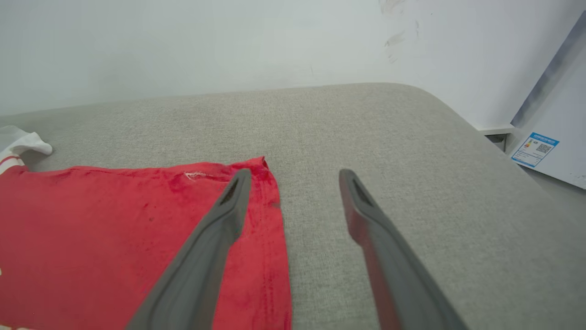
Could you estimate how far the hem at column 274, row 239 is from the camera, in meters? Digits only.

0.170

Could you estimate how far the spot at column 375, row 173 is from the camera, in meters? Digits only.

0.224

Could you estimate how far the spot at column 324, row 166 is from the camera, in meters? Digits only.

0.232

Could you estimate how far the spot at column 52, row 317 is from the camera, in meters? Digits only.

0.134

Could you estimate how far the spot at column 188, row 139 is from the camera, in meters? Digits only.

0.269

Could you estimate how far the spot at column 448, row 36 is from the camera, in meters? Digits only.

0.536

